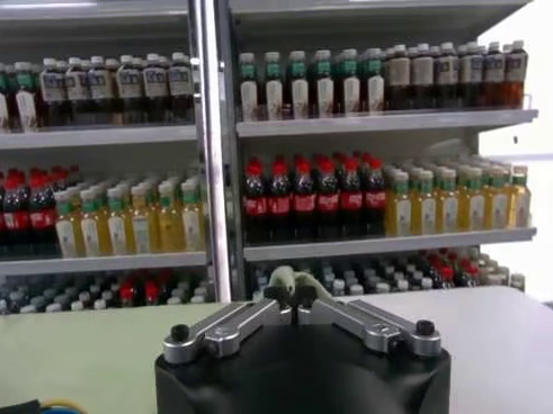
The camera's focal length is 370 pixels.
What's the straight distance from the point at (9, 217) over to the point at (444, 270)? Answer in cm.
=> ~128.7 cm
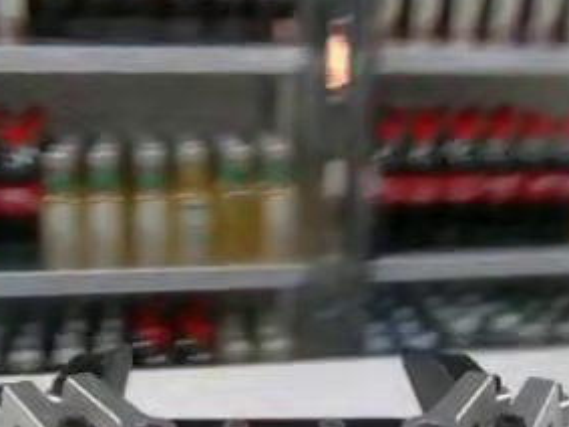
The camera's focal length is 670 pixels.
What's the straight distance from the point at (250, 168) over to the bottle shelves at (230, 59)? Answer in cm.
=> ~19.6 cm
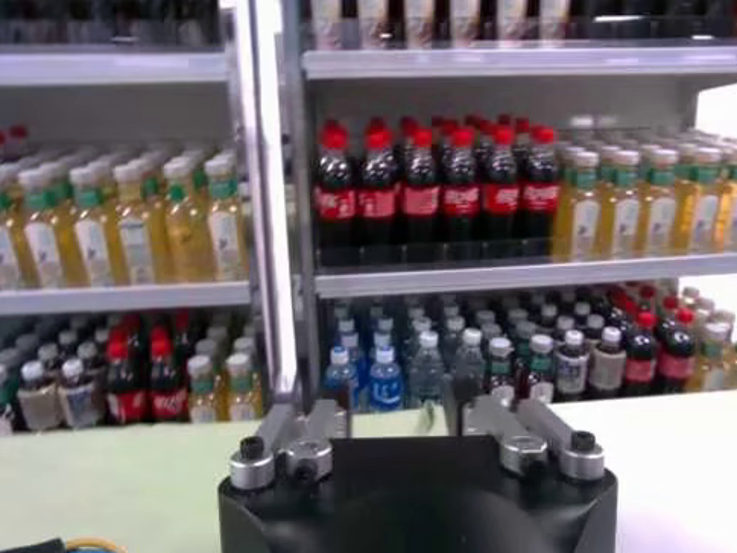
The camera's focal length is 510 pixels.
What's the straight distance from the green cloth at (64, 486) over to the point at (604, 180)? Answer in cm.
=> ~88.1 cm
